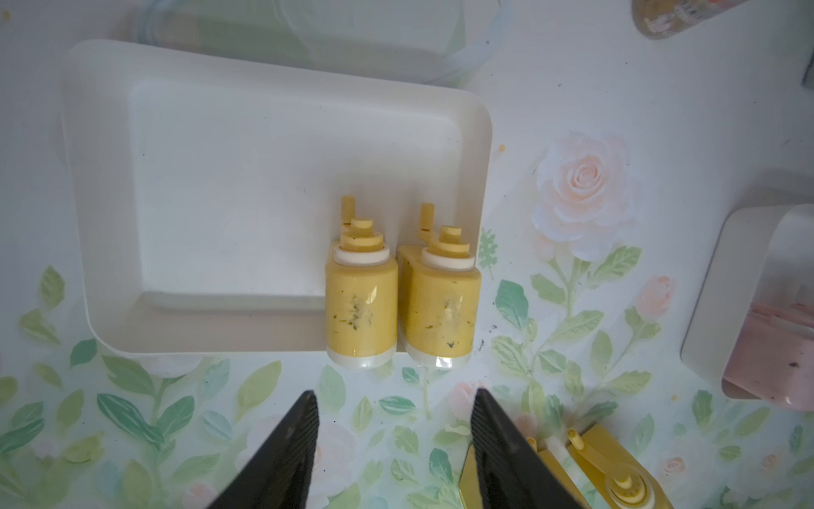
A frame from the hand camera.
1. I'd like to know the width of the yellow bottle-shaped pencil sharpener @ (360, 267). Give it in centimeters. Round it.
4 cm
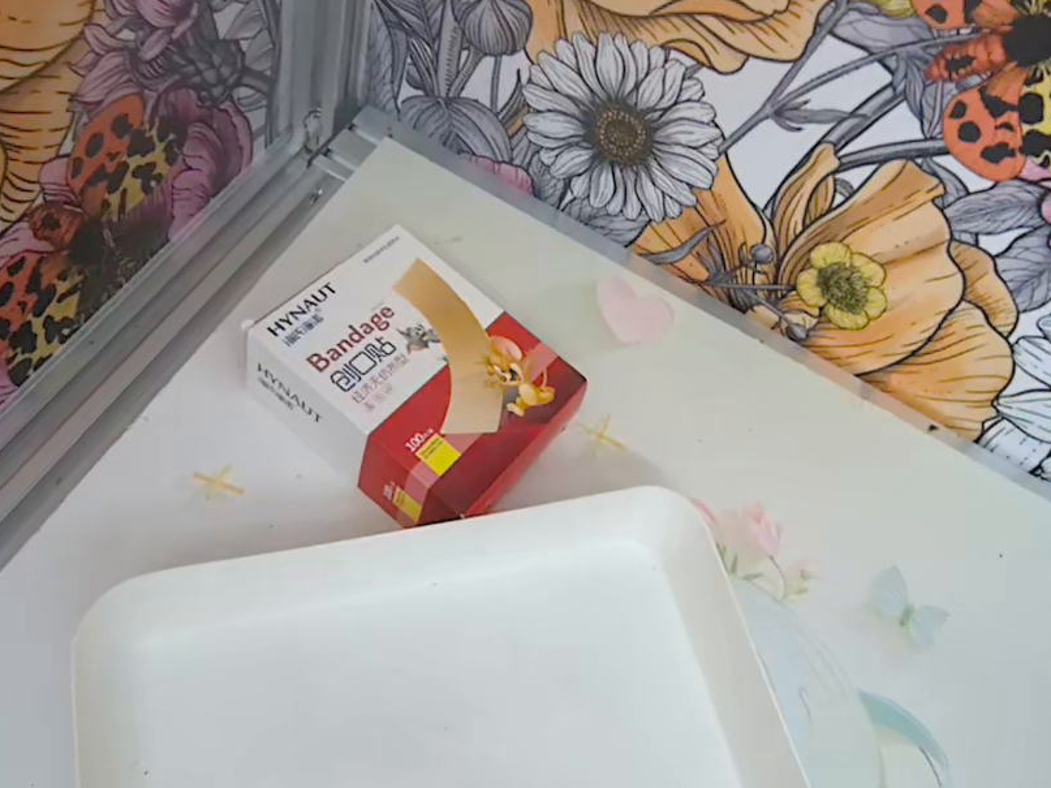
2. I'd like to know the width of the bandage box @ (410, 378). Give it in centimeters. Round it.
13 cm
